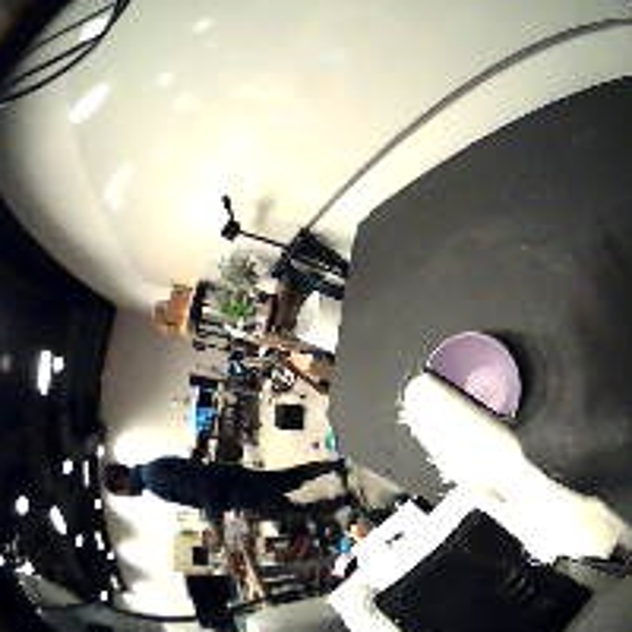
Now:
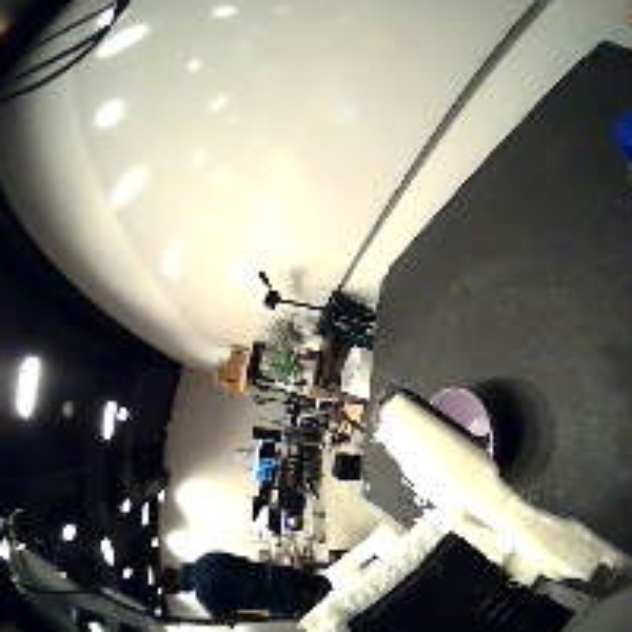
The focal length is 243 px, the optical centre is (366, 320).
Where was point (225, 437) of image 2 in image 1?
[160, 385]
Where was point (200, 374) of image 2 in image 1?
[134, 314]
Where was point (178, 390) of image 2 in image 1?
[111, 333]
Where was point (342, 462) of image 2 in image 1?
[284, 412]
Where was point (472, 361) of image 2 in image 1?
[467, 317]
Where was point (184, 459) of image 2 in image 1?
[117, 410]
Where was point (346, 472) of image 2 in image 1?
[287, 422]
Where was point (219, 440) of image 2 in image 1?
[153, 388]
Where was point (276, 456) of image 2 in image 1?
[214, 405]
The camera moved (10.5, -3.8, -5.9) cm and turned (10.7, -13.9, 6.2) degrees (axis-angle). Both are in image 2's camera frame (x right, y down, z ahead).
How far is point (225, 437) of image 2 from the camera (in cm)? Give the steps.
Same point in image 1: (160, 385)
Lens distortion: too large to triangulate
Estimated depth ≈ 513.7 cm
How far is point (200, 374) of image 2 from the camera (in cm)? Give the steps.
Same point in image 1: (134, 314)
Lens distortion: too large to triangulate
Estimated depth ≈ 559.4 cm
